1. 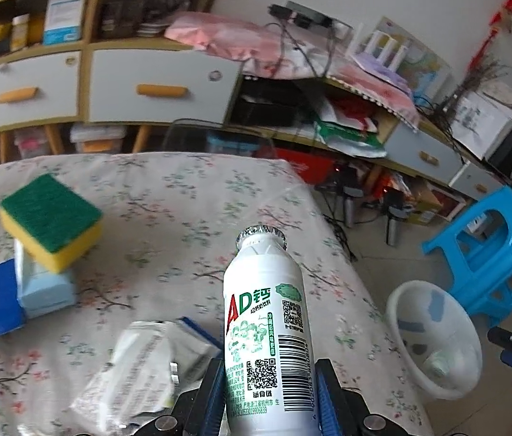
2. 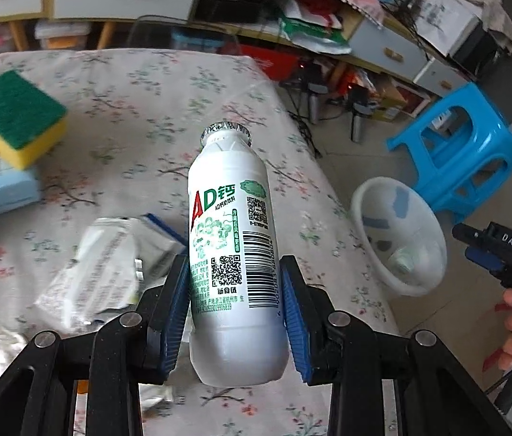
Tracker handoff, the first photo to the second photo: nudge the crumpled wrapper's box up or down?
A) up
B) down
A)
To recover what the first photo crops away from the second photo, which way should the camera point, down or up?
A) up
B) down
B)
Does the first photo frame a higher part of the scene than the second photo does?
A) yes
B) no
A)
